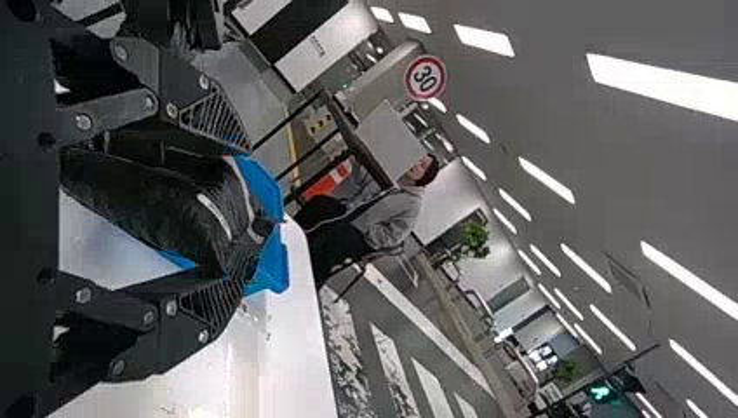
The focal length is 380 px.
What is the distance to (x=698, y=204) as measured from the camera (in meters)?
2.999

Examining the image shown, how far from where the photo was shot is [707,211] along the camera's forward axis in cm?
296.6

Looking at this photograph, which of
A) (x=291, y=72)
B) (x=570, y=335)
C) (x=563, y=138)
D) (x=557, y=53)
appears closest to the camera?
(x=557, y=53)

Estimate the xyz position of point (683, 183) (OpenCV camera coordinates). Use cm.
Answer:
(248.5, -18.9, 302.0)

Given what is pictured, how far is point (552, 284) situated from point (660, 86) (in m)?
5.663

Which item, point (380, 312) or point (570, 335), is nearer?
point (380, 312)

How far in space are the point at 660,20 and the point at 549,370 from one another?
6.568 m

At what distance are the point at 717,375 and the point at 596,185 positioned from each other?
271.7 centimetres

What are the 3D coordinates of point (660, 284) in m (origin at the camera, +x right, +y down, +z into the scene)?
(3.336, 0.907, 4.376)

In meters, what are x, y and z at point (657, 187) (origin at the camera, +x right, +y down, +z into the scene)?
(2.520, -0.178, 3.346)

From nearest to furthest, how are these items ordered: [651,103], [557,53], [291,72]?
[651,103], [557,53], [291,72]

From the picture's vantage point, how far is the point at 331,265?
2.400 m

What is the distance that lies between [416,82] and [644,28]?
202.7 cm

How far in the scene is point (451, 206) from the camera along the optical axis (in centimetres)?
823.9

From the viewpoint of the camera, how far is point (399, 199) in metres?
2.475

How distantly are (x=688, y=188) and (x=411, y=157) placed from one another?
2574mm

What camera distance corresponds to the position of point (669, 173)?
3.084 metres

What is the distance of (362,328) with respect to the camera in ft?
10.284

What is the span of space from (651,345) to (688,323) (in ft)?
4.801

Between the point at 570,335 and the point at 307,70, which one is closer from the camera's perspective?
the point at 307,70

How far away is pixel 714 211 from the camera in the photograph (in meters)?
2.904

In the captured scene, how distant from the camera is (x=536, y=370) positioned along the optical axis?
281.29 inches

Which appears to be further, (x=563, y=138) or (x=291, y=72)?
(x=291, y=72)
